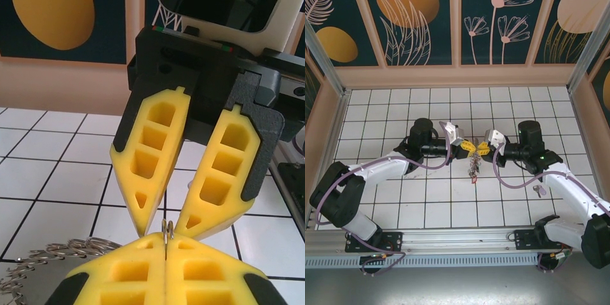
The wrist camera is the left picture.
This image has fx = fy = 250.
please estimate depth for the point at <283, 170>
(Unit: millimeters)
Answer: About 460 millimeters.
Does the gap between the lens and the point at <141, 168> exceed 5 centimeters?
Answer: yes
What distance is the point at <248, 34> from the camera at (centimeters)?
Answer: It's 11.0 centimeters away.
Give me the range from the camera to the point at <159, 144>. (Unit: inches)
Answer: 4.5 inches from the camera.
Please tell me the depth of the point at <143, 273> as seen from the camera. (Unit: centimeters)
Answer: I'd estimate 7.3 centimeters.
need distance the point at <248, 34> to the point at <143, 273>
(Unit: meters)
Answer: Looks like 0.106 meters.
